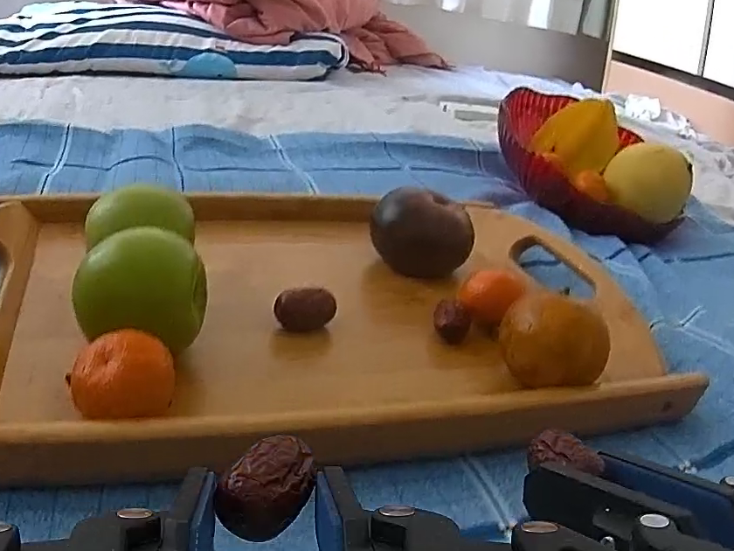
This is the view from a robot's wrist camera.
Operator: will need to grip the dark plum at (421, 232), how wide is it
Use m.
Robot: about 0.064 metres
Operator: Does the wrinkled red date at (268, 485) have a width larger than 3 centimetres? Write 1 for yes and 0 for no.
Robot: 0
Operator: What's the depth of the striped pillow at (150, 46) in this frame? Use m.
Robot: about 1.015 metres
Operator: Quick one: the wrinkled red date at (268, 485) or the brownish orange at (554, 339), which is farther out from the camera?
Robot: the brownish orange
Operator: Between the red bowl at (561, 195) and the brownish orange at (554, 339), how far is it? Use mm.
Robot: about 313 millimetres
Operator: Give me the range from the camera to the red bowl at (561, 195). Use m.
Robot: about 0.521 metres
